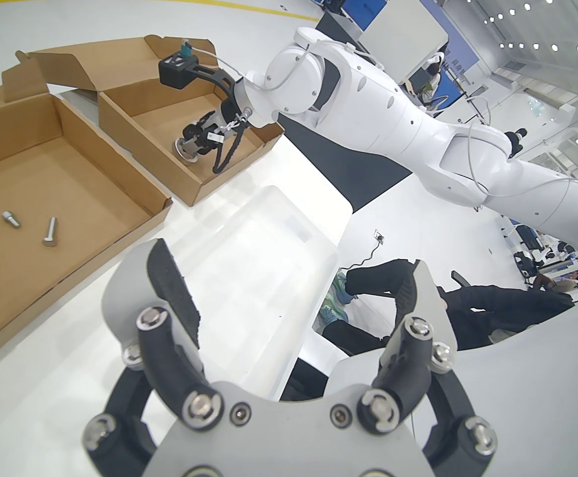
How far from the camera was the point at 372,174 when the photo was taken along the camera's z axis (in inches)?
47.03

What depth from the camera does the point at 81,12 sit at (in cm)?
137.7

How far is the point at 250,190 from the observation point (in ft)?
1.760

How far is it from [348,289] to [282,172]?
1024mm

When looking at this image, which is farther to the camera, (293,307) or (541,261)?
(541,261)

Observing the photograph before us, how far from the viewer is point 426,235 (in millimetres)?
3095

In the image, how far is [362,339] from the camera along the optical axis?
1068 mm

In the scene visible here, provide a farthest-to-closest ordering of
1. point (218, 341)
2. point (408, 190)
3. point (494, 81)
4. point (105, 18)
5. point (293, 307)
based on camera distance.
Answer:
1. point (494, 81)
2. point (408, 190)
3. point (105, 18)
4. point (293, 307)
5. point (218, 341)

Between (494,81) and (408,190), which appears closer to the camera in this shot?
(408,190)

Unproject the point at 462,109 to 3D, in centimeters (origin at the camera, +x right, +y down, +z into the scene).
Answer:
(399.7, -298.1, 533.0)

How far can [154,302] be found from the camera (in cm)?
7.8

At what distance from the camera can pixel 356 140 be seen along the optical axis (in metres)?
0.353

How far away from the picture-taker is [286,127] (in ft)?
4.064

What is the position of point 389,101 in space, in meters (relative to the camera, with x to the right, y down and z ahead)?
(0.131, -0.179, 0.310)

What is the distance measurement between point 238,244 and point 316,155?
0.953 metres

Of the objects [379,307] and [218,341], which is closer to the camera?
[218,341]

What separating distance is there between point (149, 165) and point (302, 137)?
97.1 centimetres

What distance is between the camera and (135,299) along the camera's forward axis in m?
0.077

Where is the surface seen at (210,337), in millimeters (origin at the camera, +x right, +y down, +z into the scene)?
(-119, 148, 348)

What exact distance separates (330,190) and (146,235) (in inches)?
20.55

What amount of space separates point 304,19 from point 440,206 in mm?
4049

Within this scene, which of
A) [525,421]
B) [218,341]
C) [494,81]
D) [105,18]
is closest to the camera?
[525,421]

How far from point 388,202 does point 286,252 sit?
8.744ft
